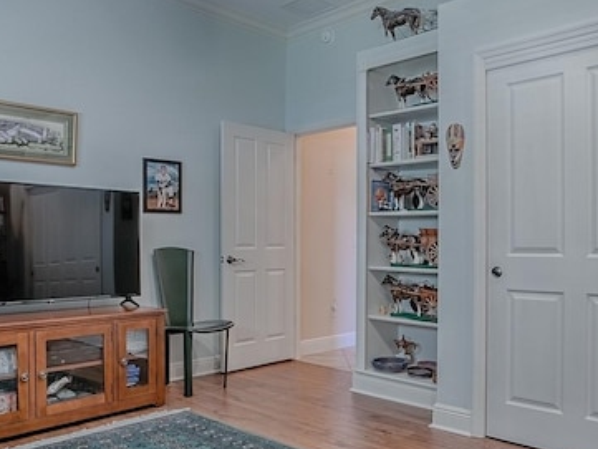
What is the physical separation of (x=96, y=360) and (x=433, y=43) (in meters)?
2.92

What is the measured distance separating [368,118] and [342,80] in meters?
0.85

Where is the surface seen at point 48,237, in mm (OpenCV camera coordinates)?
(-1540, 88, 3574)

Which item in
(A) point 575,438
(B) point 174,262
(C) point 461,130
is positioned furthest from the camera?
(B) point 174,262

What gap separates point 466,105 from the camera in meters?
3.39

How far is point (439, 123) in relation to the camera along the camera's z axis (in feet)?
11.6

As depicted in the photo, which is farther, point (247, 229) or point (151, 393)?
point (247, 229)

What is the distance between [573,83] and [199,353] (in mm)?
3311

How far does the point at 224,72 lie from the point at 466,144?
94.6 inches

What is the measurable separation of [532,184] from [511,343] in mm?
862

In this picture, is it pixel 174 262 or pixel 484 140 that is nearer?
pixel 484 140

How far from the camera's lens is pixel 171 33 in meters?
4.63

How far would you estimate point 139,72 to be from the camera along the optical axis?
174 inches

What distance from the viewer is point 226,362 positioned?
175 inches

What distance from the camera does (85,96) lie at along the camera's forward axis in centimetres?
410

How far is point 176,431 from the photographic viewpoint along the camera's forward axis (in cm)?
322

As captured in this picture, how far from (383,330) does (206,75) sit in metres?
2.50

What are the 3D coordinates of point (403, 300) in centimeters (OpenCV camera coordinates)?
(77, 57, 426)

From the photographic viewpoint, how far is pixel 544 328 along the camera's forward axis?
9.84 ft

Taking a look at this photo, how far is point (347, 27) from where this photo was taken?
500 centimetres

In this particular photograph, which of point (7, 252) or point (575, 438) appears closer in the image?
point (575, 438)

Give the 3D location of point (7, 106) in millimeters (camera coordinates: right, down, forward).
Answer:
(-1825, -726, 3707)

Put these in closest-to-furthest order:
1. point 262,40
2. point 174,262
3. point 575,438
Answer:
1. point 575,438
2. point 174,262
3. point 262,40
